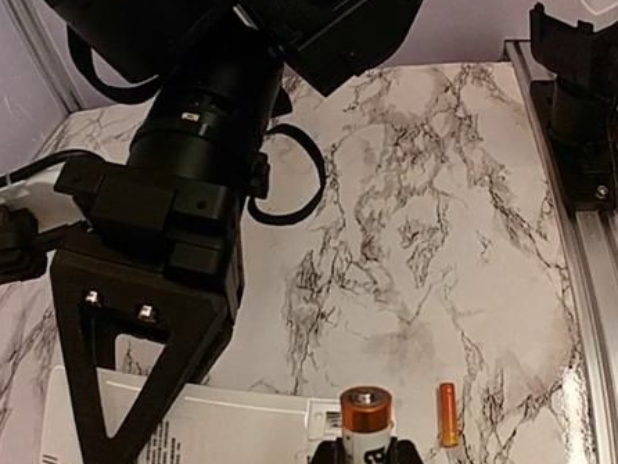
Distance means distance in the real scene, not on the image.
- distance from the point at (150, 213) to the point at (493, 161): 36.4 centimeters.
- estimated depth of the point at (493, 161): 42.1 centimeters.
- depth at the point at (455, 83): 51.8 centimeters.
- estimated depth of the point at (87, 29): 16.3 centimeters.
- closer to camera (the point at (570, 370) vs the point at (150, 213)): The point at (150, 213).
